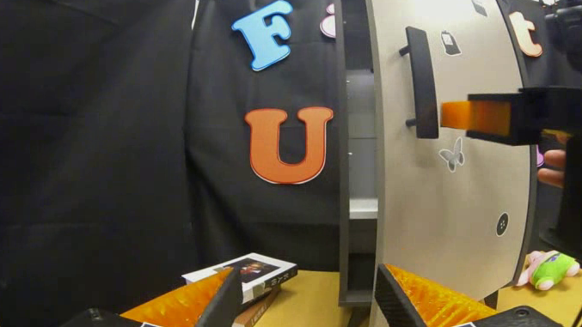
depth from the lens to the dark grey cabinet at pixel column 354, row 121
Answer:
440 millimetres.
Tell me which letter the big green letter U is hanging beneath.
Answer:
The U is orange, not green; it hangs beneath the F.
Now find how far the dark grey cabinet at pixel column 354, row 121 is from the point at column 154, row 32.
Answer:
889 millimetres.
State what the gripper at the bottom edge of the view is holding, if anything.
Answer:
The gripper at the bottom edge is not holding anything.
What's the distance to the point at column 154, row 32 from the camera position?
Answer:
841 millimetres.
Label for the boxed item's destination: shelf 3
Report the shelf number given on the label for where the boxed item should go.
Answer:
The boxed item should go on shelf 3.
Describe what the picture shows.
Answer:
A cabinet with a light door standing ajar is in front of a black cloth backdrop decorated with colourful letters, with a boxed item and a plush toy nearby and orange-padded gripper fingers in the foreground.
